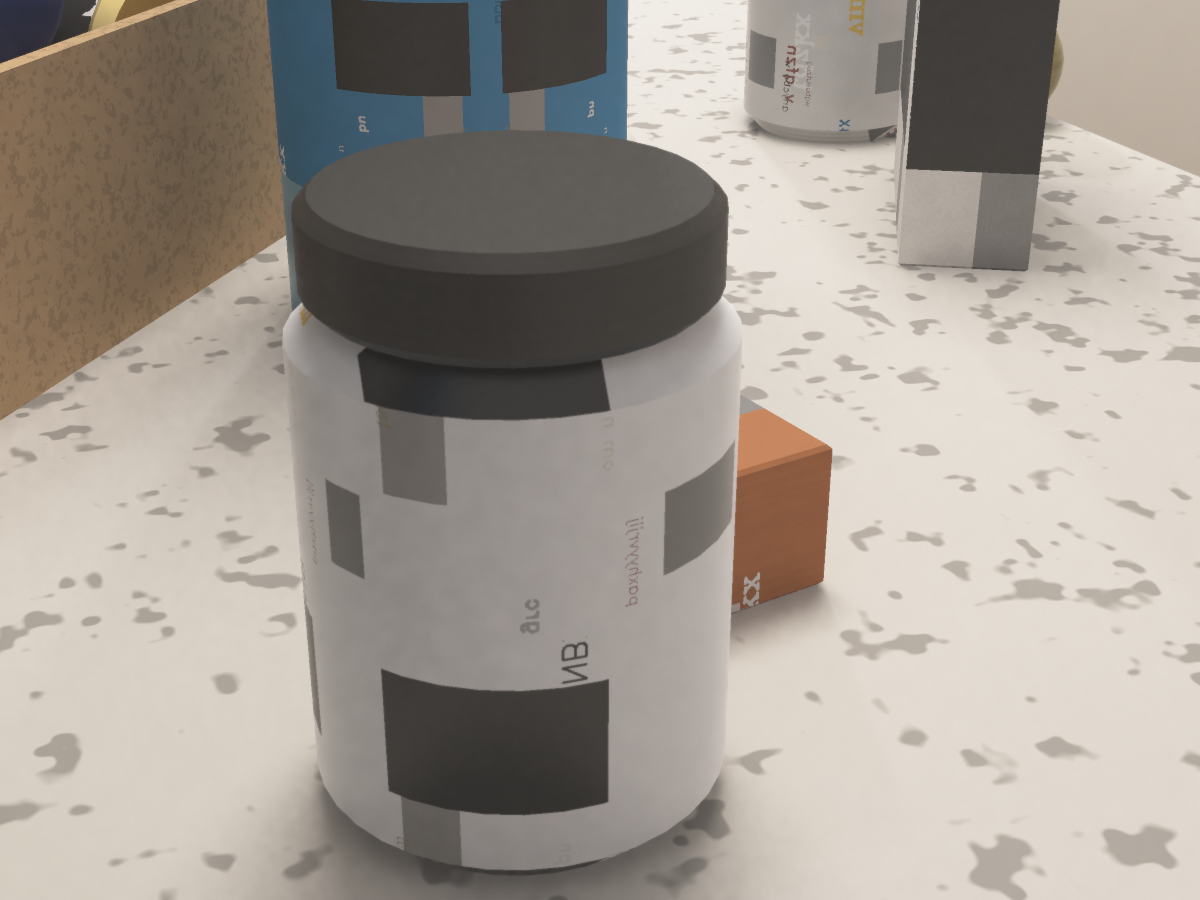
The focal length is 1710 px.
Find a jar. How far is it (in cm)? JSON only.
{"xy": [515, 491], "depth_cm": 21.4}
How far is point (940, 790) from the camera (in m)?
0.267
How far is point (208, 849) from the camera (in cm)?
25.4
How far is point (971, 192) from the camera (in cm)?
47.0
